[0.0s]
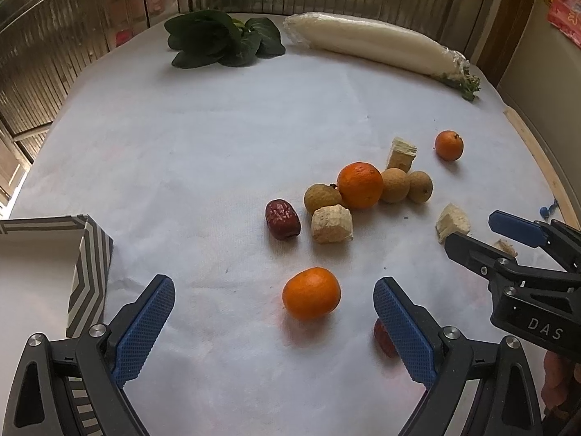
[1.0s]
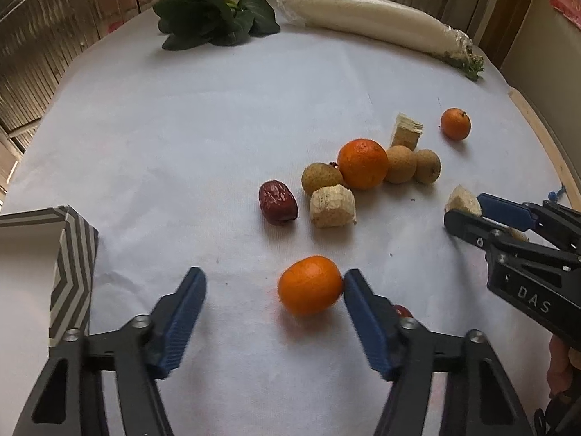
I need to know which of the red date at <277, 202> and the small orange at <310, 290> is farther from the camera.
It's the red date.

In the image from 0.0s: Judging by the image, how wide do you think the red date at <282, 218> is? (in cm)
Close to 2.0 centimeters.

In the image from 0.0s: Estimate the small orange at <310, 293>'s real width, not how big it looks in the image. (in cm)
Looks like 3.1 centimeters.

